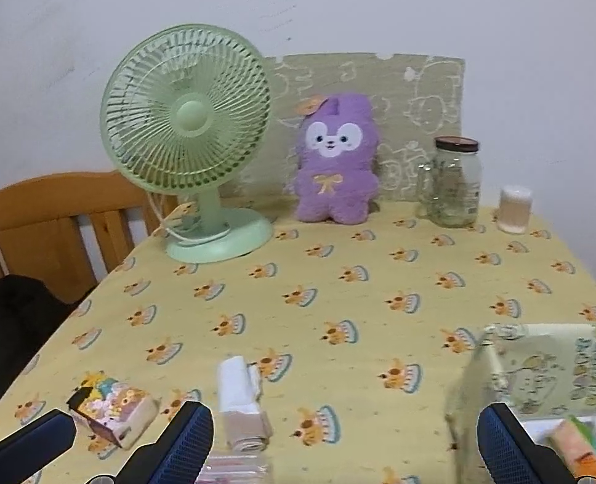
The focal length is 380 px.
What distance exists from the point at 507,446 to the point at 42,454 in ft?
0.546

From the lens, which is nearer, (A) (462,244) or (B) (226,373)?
(B) (226,373)

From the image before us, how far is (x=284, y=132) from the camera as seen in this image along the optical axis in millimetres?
678

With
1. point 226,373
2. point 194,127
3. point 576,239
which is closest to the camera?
point 226,373

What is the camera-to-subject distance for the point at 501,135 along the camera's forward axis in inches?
23.54

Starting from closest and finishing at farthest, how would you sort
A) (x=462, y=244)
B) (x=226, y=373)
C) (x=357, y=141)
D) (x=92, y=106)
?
(x=226, y=373) < (x=462, y=244) < (x=357, y=141) < (x=92, y=106)

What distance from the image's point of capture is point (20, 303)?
68.5cm

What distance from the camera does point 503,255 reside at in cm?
47.6

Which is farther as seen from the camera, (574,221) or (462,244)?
(574,221)

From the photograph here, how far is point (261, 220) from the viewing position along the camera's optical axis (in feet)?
1.975

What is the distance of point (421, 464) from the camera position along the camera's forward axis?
0.217 metres

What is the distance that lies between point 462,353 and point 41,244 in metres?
1.004

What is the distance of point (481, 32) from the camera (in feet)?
1.740

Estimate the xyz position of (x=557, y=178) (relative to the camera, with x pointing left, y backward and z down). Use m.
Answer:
(-0.487, -0.599, -0.144)

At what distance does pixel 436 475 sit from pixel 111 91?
48.8 centimetres

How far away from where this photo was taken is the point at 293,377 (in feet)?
1.023

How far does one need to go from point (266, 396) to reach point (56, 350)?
27.3 centimetres

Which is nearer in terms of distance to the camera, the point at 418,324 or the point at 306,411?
the point at 306,411

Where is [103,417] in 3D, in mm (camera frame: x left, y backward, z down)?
(160, -250, 130)

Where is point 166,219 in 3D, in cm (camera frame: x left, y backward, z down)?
(26.2, -72.8, -5.1)

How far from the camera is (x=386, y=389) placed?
287mm

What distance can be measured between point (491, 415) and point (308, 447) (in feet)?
0.614

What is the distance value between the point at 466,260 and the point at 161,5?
707 mm
